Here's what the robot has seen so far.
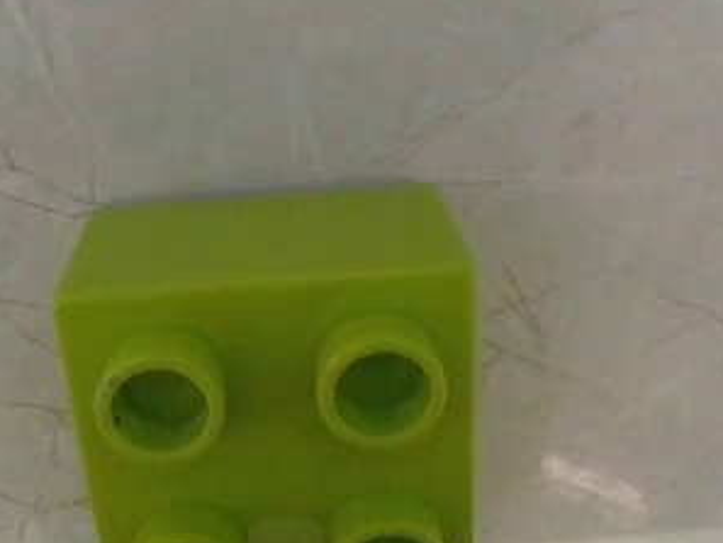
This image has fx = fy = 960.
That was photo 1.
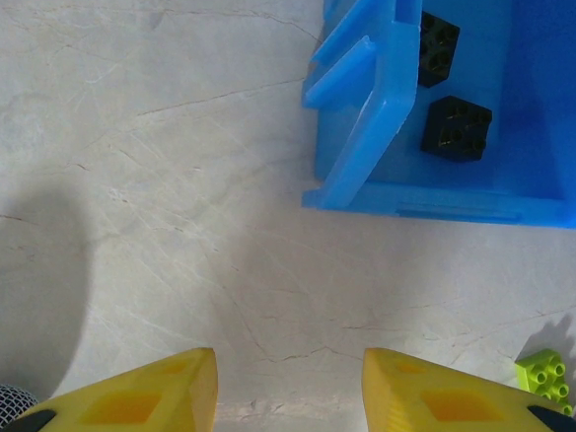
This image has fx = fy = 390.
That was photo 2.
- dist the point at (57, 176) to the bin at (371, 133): 16 cm
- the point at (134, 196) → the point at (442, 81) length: 19 cm
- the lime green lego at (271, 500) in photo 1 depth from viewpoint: 8 cm
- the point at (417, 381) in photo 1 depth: 7 cm
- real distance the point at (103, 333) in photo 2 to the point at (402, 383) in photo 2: 19 cm
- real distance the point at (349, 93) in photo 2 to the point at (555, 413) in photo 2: 14 cm
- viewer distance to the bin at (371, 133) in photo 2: 13 cm
